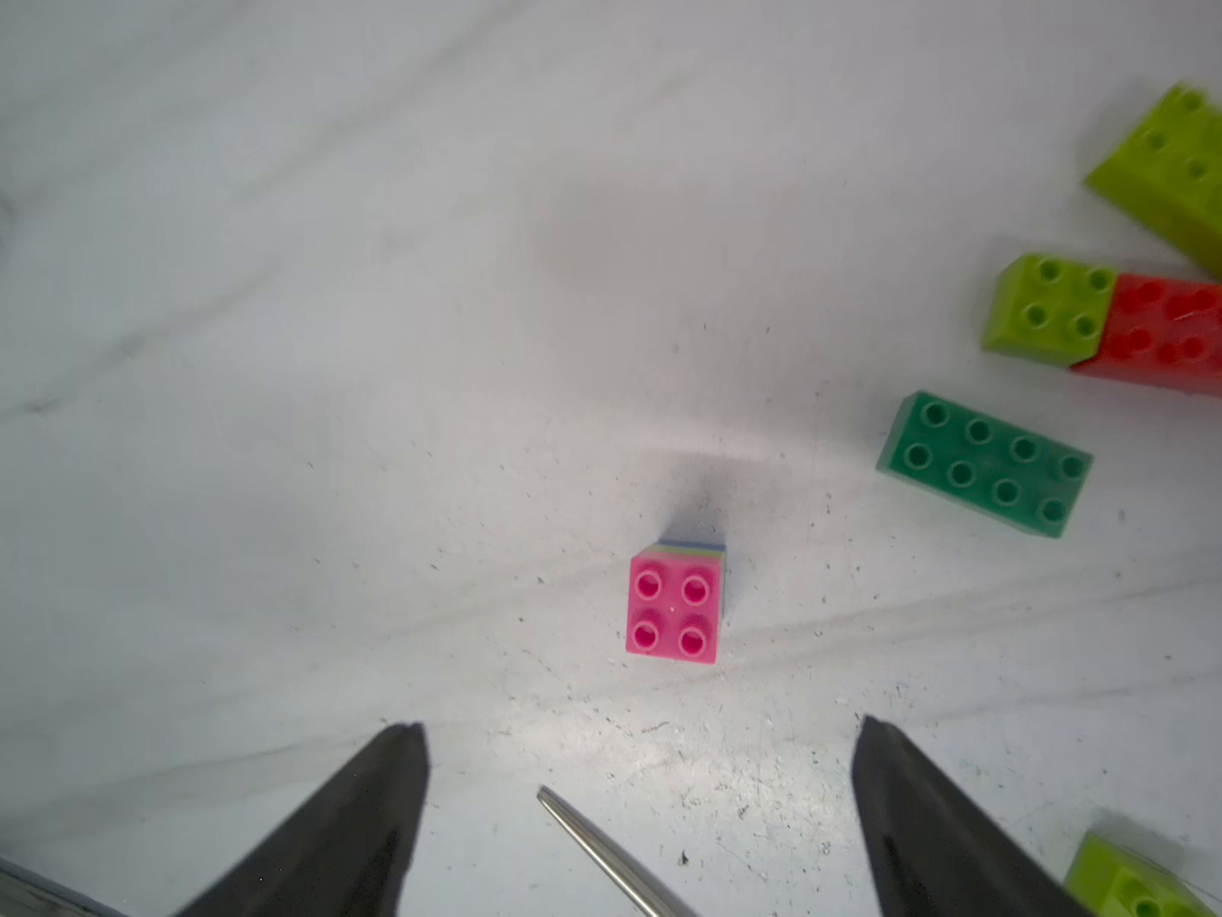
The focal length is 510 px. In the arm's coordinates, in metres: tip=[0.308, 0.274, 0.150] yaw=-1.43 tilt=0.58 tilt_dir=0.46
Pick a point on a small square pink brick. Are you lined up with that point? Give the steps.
Small square pink brick: pixel (677, 584)
Where the gripper would land: (692, 636)
Error right in the image ≈ -0.006 m
Error up in the image ≈ 0.016 m
Image right, in the arm's axes = (cos(yaw), sin(yaw)) = (cos(-1.43), sin(-1.43)) = (0.140, -0.990)
Image up, in the arm's axes = (-sin(yaw), cos(yaw)) = (0.990, 0.140)
Move = error right × image right + error up × image up = -0.006 × (0.140, -0.990) + 0.016 × (0.990, 0.140) = (0.015, 0.008) m
Target = tip + move = (0.308, 0.274) + (0.015, 0.008) = (0.323, 0.282) m
Length of the move = √(0.015² + 0.008²) = 0.017 m
Lined up (within 0.02 m)? 0.017 < 0.02, so yes
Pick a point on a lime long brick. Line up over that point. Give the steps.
Lime long brick: pixel (1217, 186)
Where the gripper would land: (692, 636)
Error right in the image ≈ 0.186 m
Error up in the image ≈ 0.151 m
Image right, in the arm's axes = (cos(yaw), sin(yaw)) = (cos(-1.43), sin(-1.43)) = (0.140, -0.990)
Image up, in the arm's axes = (-sin(yaw), cos(yaw)) = (0.990, 0.140)
Move = error right × image right + error up × image up = 0.186 × (0.140, -0.990) + 0.151 × (0.990, 0.140) = (0.176, -0.163) m
Target = tip + move = (0.308, 0.274) + (0.176, -0.163) = (0.484, 0.111) m
Length of the move = √(0.176² + (-0.163)²) = 0.240 m
Lined up before the move (within 0.02 m)? 0.240 ≥ 0.02, so no
